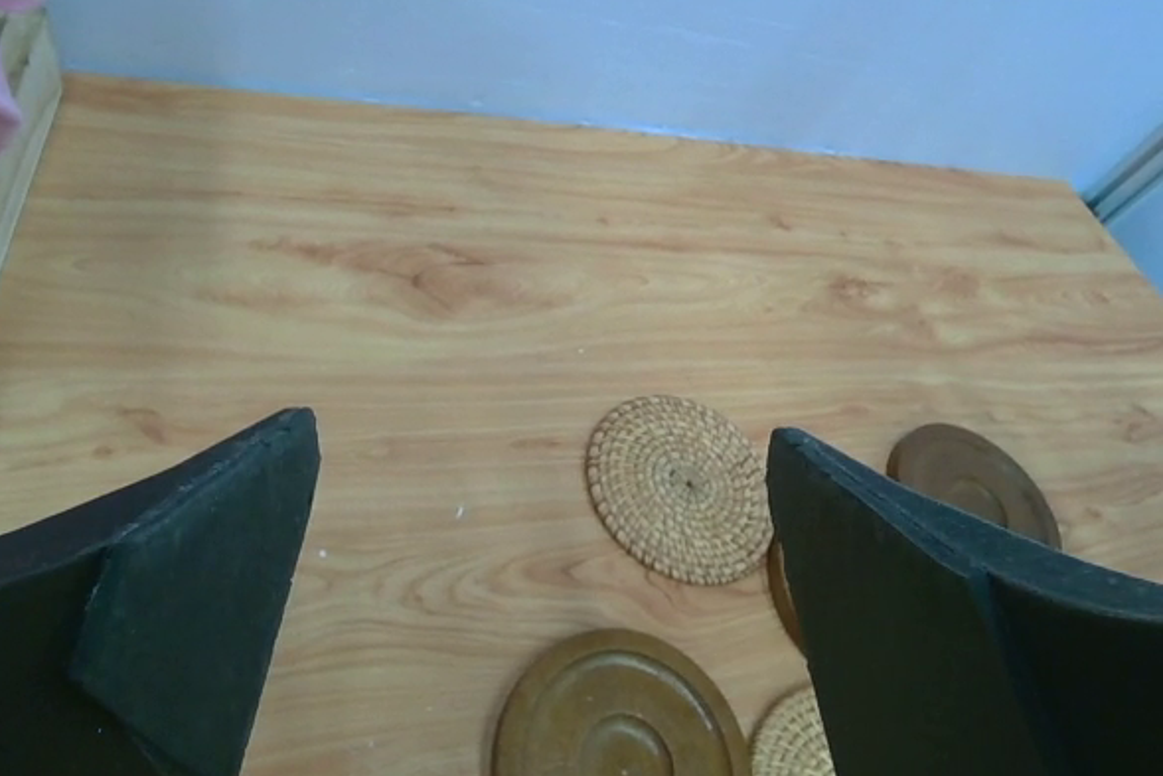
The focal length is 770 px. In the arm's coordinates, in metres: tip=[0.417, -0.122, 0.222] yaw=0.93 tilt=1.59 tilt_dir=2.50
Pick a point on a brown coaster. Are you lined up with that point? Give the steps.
Brown coaster: at (617, 723)
Spot straight below the gripper: (389, 720)
Gap right in the picture ≈ 0.095 m
Gap up in the picture ≈ 0.007 m
Picture right, in the arm's axes = (cos(yaw), sin(yaw)) = (cos(0.93), sin(0.93)) = (0.598, 0.802)
Picture up, in the arm's axes = (-sin(yaw), cos(yaw)) = (-0.802, 0.598)
Move = gap right * picture right + gap up * picture up = 0.095 * (0.598, 0.802) + 0.007 * (-0.802, 0.598) = (0.051, 0.080) m
New position = tip + move = (0.417, -0.122) + (0.051, 0.080) = (0.468, -0.042) m
Distance to move = sqrt(0.051^2 + 0.080^2) = 0.095 m
Lined up (within 0.02 m)? 0.095 >= 0.02, so no
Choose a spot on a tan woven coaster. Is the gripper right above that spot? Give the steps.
Tan woven coaster: at (678, 490)
Spot straight below the gripper: (389, 720)
Gap right in the picture ≈ 0.131 m
Gap up in the picture ≈ 0.121 m
Picture right, in the arm's axes = (cos(yaw), sin(yaw)) = (cos(0.93), sin(0.93)) = (0.598, 0.802)
Picture up, in the arm's axes = (-sin(yaw), cos(yaw)) = (-0.802, 0.598)
Move = gap right * picture right + gap up * picture up = 0.131 * (0.598, 0.802) + 0.121 * (-0.802, 0.598) = (-0.019, 0.177) m
New position = tip + move = (0.417, -0.122) + (-0.019, 0.177) = (0.398, 0.055) m
Distance to move = sqrt((-0.019)^2 + 0.177^2) = 0.178 m
Lined up (within 0.02 m)? 0.178 >= 0.02, so no
